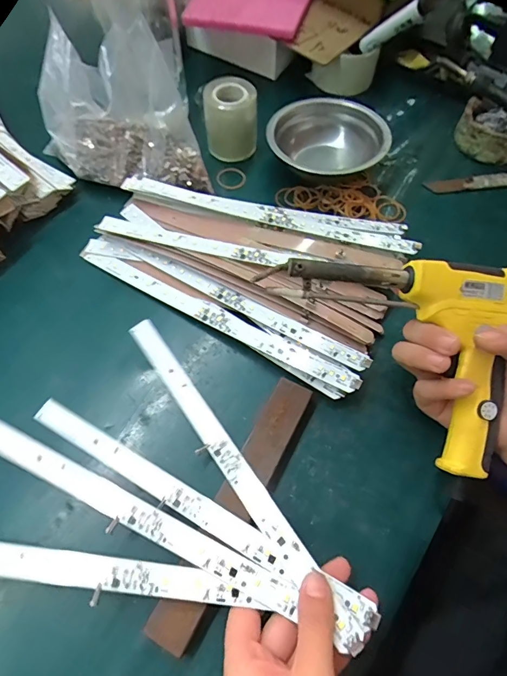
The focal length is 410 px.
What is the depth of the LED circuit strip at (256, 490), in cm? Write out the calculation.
Opposite edges: (134, 326), (360, 620)
True size: about 27.8 cm
Size in the image = sqrt((360 - 134)^2 + (620 - 326)^2) = 371 px
Depth = focal length * true size / size in the image = 410 * 27.8 / 371 = 30.7 cm
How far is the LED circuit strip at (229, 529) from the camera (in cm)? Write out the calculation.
Opposite edges: (39, 409), (377, 623)
True size: about 28.6 cm
Size in the image = sqrt((377 - 39)^2 + (623 - 409)^2) = 400 px
Depth = focal length * true size / size in the image = 410 * 28.6 / 400 = 29.3 cm
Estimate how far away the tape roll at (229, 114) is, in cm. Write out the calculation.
Opposite edges: (228, 75), (233, 162)
True size: about 9.8 cm
Size in the image = sqrt((233 - 228)^2 + (162 - 75)^2) = 87 px
Depth = focal length * true size / size in the image = 410 * 9.8 / 87 = 46.2 cm
